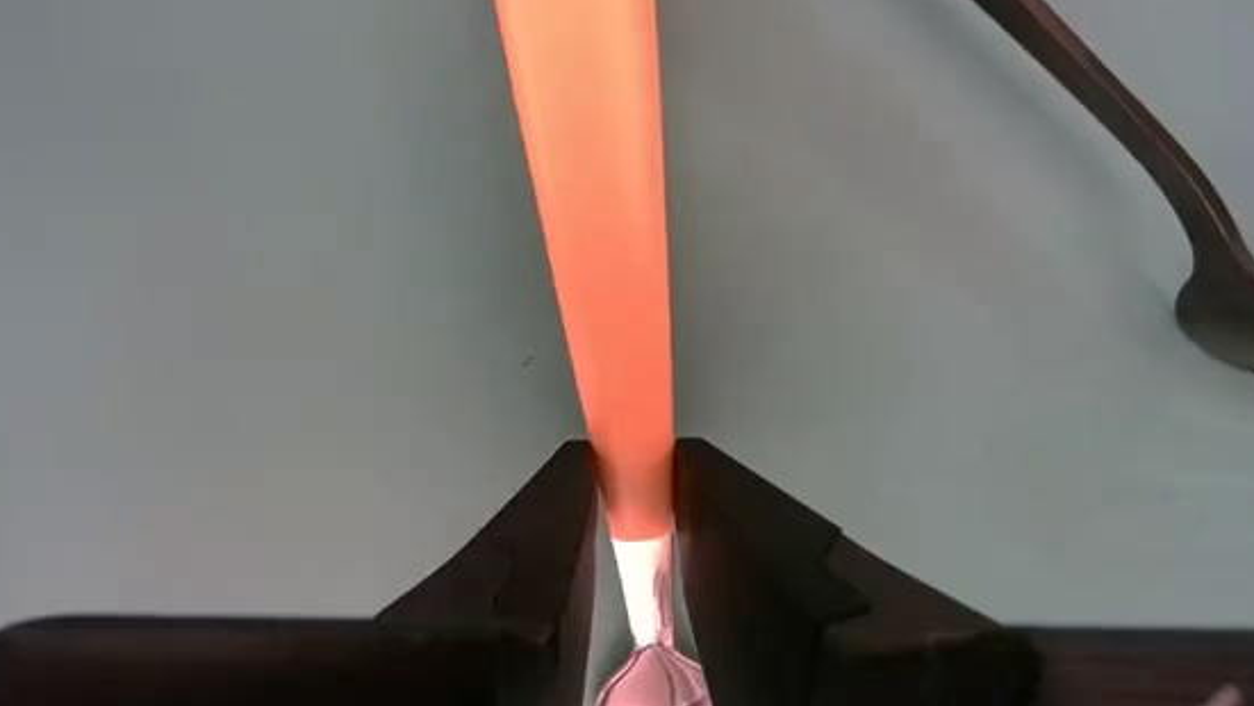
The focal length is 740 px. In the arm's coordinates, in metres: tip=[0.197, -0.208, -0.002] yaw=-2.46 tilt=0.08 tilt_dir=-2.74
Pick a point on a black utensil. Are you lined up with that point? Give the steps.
Black utensil: pixel (1230, 297)
Where the gripper would land: (629, 468)
Offset right in the picture ≈ 0.092 m
Offset up in the picture ≈ 0.023 m
Picture right, in the arm's axes = (cos(yaw), sin(yaw)) = (cos(-2.46), sin(-2.46)) = (-0.777, -0.630)
Picture up, in the arm's axes = (-sin(yaw), cos(yaw)) = (0.630, -0.777)
Move = offset right * picture right + offset up * picture up = 0.092 * (-0.777, -0.630) + 0.023 * (0.630, -0.777) = (-0.057, -0.076) m
New position = tip + move = (0.197, -0.208) + (-0.057, -0.076) = (0.140, -0.284) m
Length of the move = sqrt((-0.057)^2 + (-0.076)^2) = 0.095 m
Lined up (within 0.02 m)? 0.095 >= 0.02, so no
